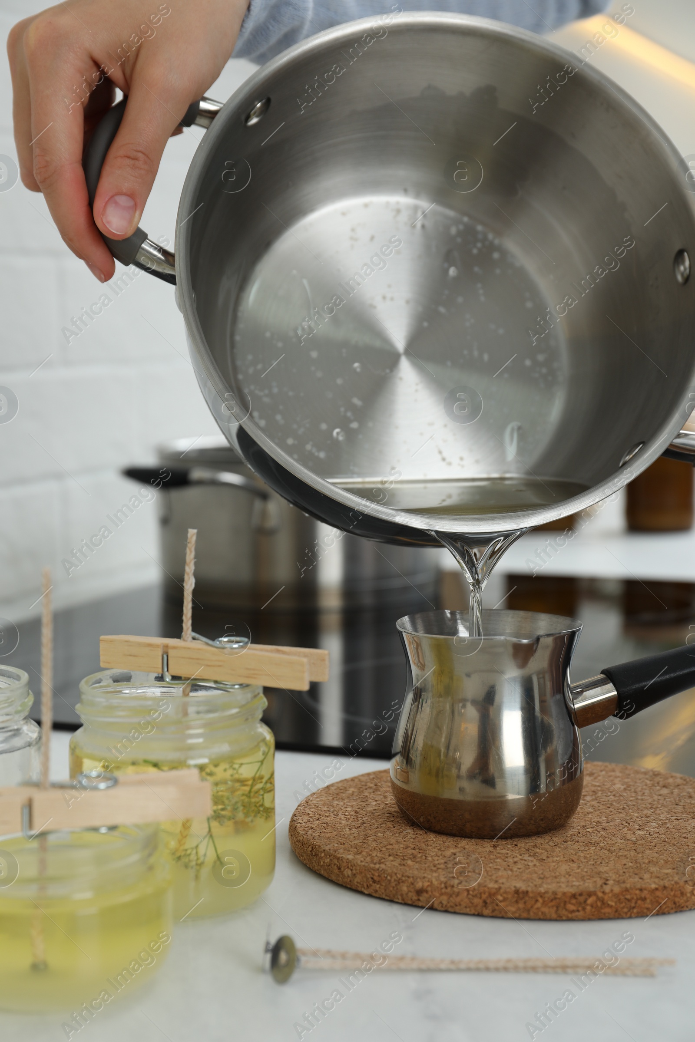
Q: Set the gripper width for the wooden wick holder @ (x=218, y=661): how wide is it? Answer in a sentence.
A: For the wooden wick holder @ (x=218, y=661), the width is 1.0 cm.
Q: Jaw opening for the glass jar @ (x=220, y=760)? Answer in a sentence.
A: Measured across, the glass jar @ (x=220, y=760) comes to 6.2 cm.
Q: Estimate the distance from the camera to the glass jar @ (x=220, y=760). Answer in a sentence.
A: The depth of the glass jar @ (x=220, y=760) is 48.7 cm.
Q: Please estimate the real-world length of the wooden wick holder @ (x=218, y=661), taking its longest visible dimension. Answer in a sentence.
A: The longest visible dimension of the wooden wick holder @ (x=218, y=661) is 7.1 cm.
